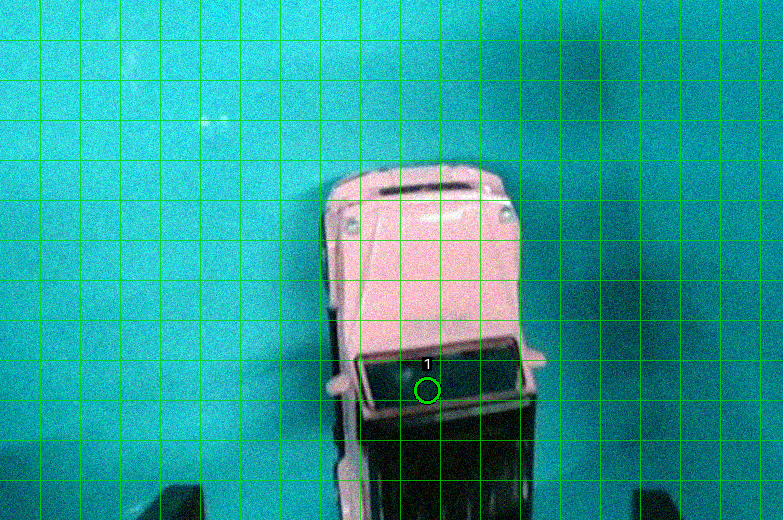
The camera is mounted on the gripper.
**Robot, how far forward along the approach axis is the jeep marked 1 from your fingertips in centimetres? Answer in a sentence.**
The axial distance from the jaws to the jeep marked 1 is 1.5 centimeters.

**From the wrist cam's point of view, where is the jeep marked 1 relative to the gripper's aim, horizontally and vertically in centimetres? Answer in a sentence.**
The planar move that aligns the end effector with the jeep marked 1 is 0.0 centimeters right and 2.2 centimeters up.

